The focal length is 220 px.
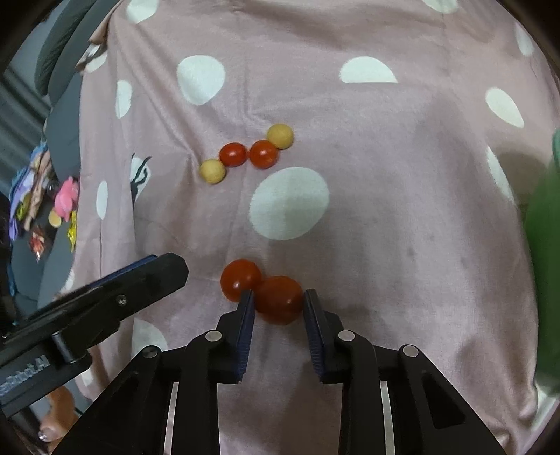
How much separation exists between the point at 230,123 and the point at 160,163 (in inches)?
3.52

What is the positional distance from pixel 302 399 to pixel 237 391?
43mm

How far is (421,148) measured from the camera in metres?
0.14

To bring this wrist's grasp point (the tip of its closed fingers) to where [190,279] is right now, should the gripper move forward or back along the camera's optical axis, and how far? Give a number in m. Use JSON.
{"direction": "forward", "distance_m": 0.046}

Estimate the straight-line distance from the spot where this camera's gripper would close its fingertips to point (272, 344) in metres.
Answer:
0.03

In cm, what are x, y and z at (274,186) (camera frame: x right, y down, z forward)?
(-0.4, -4.6, 18.4)

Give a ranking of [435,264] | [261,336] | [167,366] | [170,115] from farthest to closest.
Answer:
[170,115]
[261,336]
[435,264]
[167,366]

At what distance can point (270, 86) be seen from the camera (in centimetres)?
19.0

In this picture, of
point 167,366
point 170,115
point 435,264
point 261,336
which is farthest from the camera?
point 170,115

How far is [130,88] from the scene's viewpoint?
204mm

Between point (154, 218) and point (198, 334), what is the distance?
0.11m

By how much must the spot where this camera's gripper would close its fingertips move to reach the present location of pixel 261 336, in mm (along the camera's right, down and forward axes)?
(-13, 28, 5)

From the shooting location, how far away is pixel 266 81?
18.9 centimetres

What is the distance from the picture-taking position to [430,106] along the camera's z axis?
0.13 m

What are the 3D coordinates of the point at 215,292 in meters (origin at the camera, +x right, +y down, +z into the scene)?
(-0.050, 0.042, 0.162)

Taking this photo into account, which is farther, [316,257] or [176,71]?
[176,71]

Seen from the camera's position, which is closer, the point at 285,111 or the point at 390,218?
the point at 390,218

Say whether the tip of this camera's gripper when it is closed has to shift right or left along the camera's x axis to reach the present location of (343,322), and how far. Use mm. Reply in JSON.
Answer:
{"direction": "right", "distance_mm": 38}

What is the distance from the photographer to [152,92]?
187 mm

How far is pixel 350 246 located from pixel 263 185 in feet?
0.32

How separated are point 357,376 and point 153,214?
0.648ft

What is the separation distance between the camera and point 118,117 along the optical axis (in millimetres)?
232

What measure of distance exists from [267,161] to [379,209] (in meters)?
0.10

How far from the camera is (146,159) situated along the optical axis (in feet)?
0.66

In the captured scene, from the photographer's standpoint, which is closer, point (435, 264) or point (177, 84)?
point (435, 264)

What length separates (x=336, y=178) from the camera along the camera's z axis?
16.4 centimetres

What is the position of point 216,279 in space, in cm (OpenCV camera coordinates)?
(-5.0, 3.2, 16.6)
